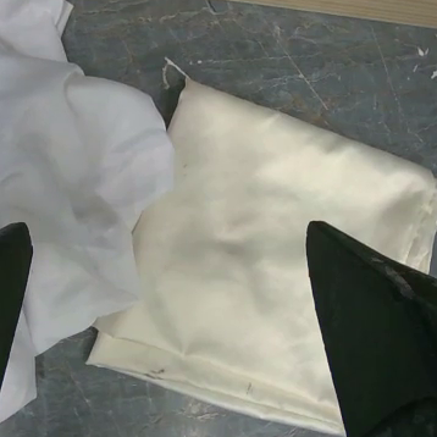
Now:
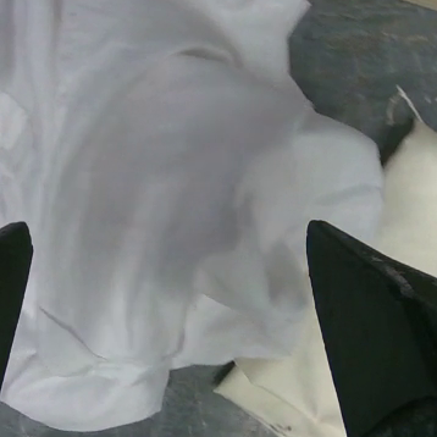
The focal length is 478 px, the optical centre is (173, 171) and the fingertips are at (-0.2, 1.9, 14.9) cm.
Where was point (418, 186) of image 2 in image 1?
[202, 129]
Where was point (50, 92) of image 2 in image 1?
out of view
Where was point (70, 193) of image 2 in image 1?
out of view
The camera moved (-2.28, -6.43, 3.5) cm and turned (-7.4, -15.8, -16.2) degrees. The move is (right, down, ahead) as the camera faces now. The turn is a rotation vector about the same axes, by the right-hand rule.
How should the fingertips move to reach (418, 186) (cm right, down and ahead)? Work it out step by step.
Same point in image 1: (202, 129)
Lens distortion: small
With the camera's turn undone = (202, 129) rotated by (7.4, 15.8, 16.2) degrees = (361, 92)
Disparity in y = 92 - 186 = -94 px
Pixels from centre = 92 - 171 = -79 px
Depth = (focal length * move down - pixels from centre * move ahead) / disparity = (478 * (-6.43) - (-79) * 3.5) / (-94) = (-3073.54 - (-276.5)) / (-94) = -2797.04 / (-94) = 29.8 cm
Right of the camera = (x - centre x) * depth / focal length = (418 - 173) * 29.8 / 478 = 15.3 cm
Down from the camera = (y - centre y) * depth / focal length = (186 - 171) * 29.8 / 478 = 0.9 cm
Offset = (right, down, depth) - fingertips = (15.3, 0.9, 29.8) - (-0.2, 1.9, 14.9) = (15.5, -1.0, 14.9) cm
Between the fingers? no
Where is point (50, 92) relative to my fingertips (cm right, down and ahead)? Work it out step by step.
Same point in image 1: out of view, so can't triangulate
Estimated depth ≈ 21.2 cm
Right of the camera = (x - centre x) * depth / focal length = (50 - 173) * 21.2 / 478 = -5.5 cm
Down from the camera = (y - centre y) * depth / focal length = (92 - 171) * 21.2 / 478 = -3.5 cm
Offset = (right, down, depth) - fingertips = (-5.5, -3.5, 21.2) - (-0.2, 1.9, 14.9) = (-5.3, -5.4, 6.3) cm
Between the fingers? no
